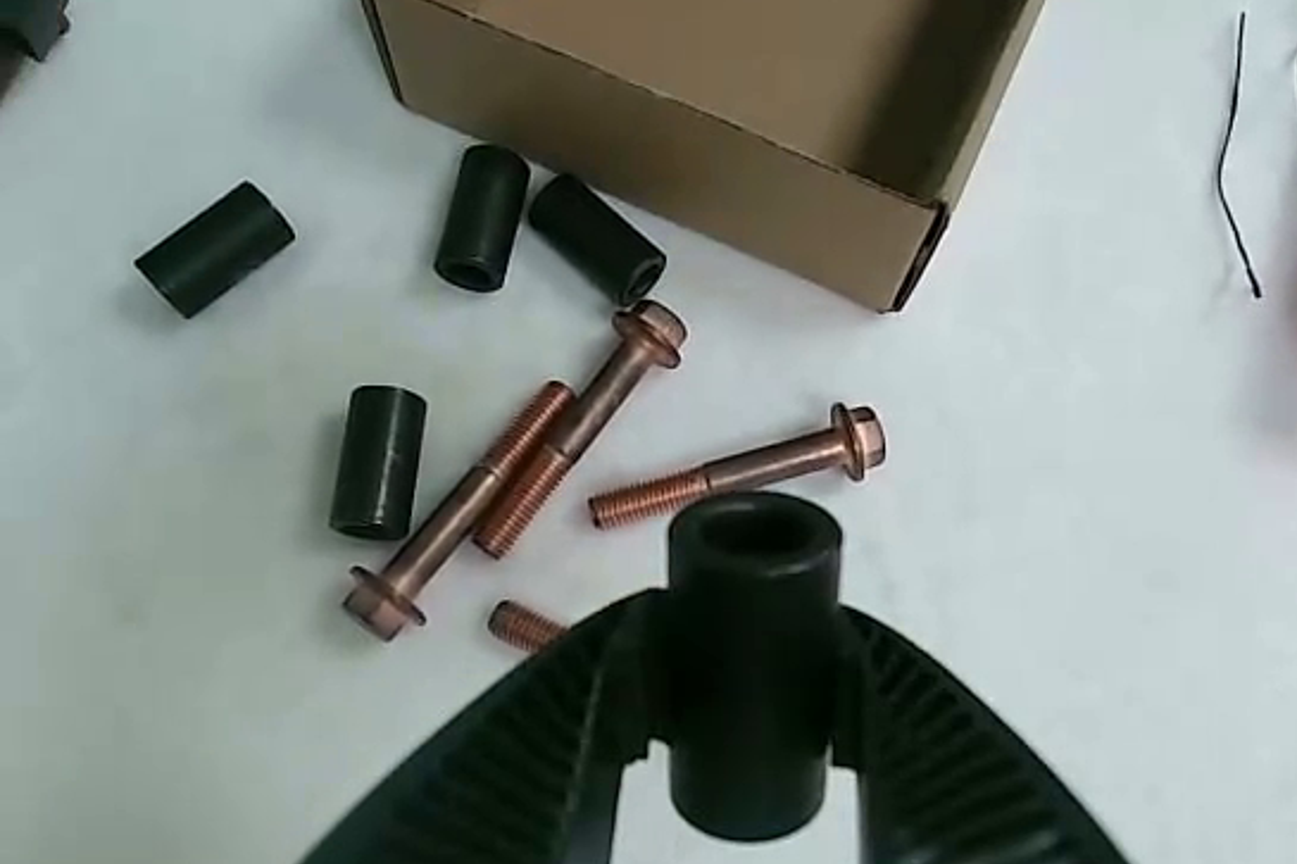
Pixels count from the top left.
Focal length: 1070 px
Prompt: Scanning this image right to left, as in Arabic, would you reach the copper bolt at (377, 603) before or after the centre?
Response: after

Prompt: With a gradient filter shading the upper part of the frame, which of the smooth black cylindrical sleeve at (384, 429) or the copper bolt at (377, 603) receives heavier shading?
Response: the smooth black cylindrical sleeve

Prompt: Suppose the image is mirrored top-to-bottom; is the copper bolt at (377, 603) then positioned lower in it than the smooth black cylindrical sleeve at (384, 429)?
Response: no

